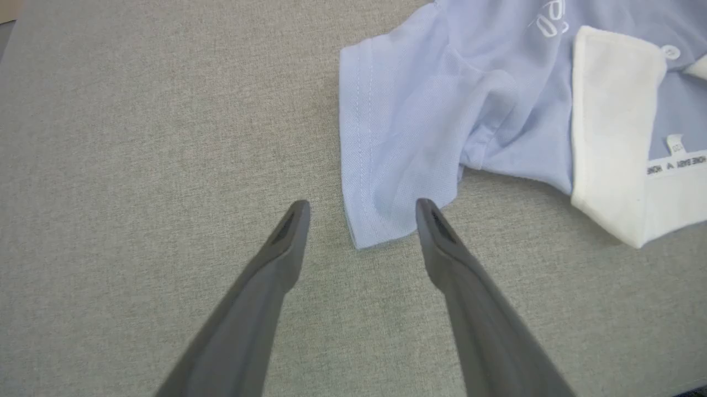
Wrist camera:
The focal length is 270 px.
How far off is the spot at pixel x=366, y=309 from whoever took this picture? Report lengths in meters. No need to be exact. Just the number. 0.15
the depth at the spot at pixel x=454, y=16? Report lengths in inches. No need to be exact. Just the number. 7
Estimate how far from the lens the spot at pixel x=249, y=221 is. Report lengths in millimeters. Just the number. 163
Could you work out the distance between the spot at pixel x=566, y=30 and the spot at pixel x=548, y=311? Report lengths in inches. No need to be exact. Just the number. 8
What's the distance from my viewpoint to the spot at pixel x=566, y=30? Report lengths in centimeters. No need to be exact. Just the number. 18
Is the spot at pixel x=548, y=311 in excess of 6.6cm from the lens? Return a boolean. true
